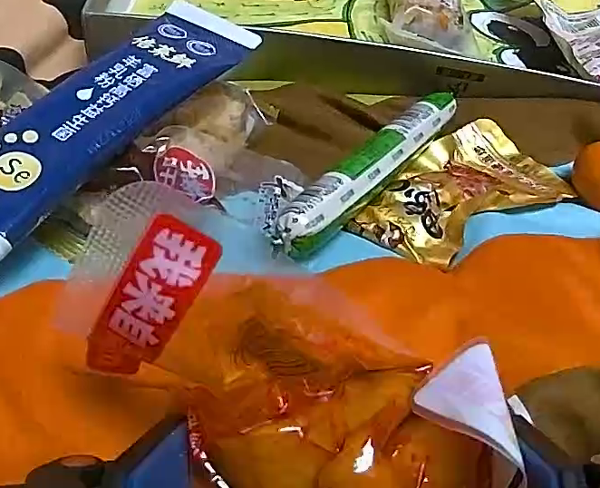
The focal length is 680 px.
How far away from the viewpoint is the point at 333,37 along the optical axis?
29.4 centimetres

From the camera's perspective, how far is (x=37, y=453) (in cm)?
13.3

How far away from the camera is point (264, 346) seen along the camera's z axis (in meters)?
0.131

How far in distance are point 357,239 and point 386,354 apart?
0.101 meters

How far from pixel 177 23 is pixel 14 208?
0.116 metres

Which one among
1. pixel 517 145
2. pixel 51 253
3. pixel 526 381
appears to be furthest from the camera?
pixel 517 145

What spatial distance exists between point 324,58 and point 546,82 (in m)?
0.106

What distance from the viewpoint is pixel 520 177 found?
0.278m

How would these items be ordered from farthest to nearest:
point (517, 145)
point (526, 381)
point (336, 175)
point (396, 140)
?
1. point (517, 145)
2. point (396, 140)
3. point (336, 175)
4. point (526, 381)

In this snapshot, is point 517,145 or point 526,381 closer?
point 526,381

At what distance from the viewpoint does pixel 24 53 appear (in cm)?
29.5

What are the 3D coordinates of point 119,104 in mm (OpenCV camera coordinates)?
(-62, -48, 223)

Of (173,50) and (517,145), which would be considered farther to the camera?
(517,145)

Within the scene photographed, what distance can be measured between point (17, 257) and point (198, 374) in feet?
0.325

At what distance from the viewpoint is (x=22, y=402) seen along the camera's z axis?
5.56 inches

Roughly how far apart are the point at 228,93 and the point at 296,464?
18.4 cm

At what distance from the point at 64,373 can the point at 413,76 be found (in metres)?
0.216

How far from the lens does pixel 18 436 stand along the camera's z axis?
5.26 inches

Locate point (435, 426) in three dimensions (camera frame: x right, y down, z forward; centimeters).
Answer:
(2.7, 3.7, 13.1)

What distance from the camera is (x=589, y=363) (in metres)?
0.183

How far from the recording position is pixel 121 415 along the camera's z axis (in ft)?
0.497

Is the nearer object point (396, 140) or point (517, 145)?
point (396, 140)

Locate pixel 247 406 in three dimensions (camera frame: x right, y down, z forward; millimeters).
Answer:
(-11, 33, 134)
